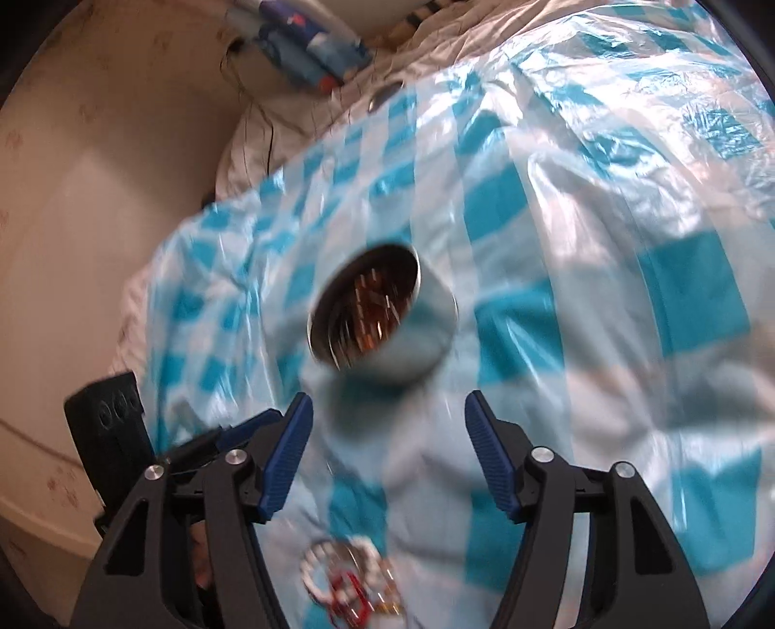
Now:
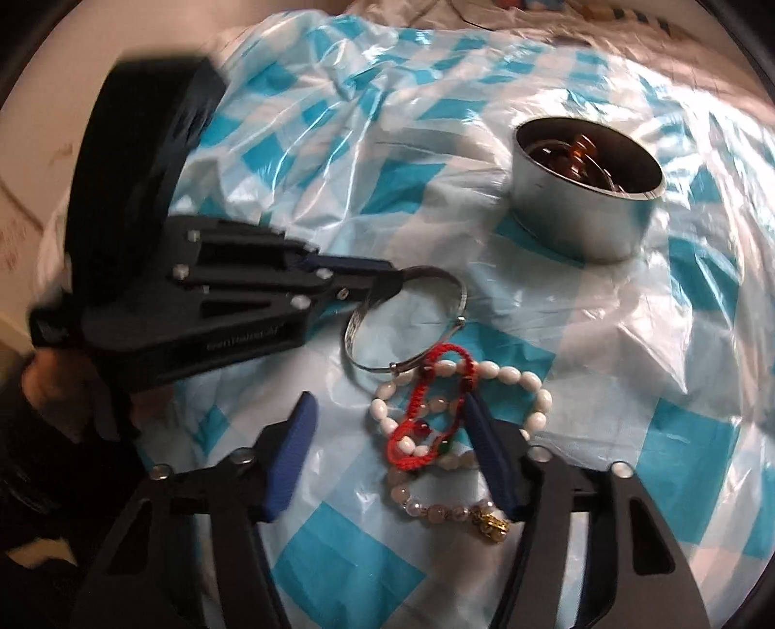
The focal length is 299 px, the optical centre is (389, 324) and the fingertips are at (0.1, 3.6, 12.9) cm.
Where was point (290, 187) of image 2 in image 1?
[240, 397]
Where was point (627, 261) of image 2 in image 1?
[438, 363]
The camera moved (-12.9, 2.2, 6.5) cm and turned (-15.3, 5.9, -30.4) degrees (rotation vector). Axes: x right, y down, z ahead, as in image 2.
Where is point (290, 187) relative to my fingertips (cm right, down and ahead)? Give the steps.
In image 1: (240, 397)
Lens distortion: too large to triangulate
Estimated depth ≈ 25.9 cm
Right of the camera ≈ -9.7 cm
Down from the camera ≈ -13.4 cm
Offset = (right, down, depth) − fingertips = (-9.7, -13.4, 25.9) − (0.1, 3.6, 12.9) = (-9.8, -17.0, 13.0) cm
If I closed now, would that point be between the fingertips? no
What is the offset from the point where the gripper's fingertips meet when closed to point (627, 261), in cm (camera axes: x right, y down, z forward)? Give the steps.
In image 1: (438, 363)
Lens distortion: too large to triangulate
Estimated depth ≈ 12.5 cm
Right of the camera ≈ 13.3 cm
Down from the camera ≈ -3.6 cm
Offset = (right, down, depth) − fingertips = (13.3, -3.6, 12.5) − (0.1, 3.6, 12.9) = (13.2, -7.2, -0.4) cm
If I closed now, would that point be between the fingertips? no
